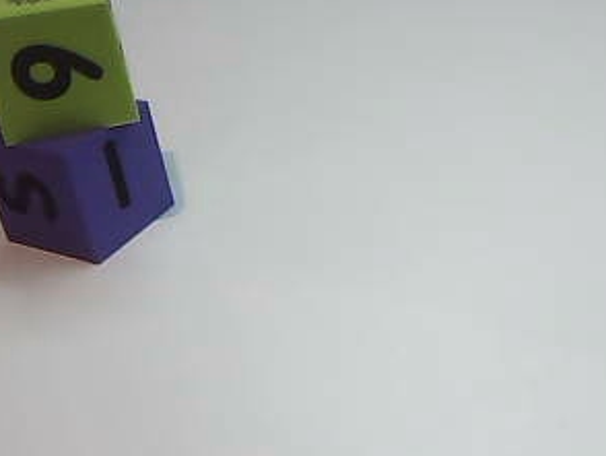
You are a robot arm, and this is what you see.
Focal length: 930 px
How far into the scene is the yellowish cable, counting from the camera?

The camera can't see the yellowish cable from here.

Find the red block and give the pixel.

I don't see a red block.

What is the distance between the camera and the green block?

Estimated at 374mm.

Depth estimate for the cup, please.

I don't see any cup in this image.

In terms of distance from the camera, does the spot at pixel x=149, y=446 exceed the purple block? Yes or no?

no

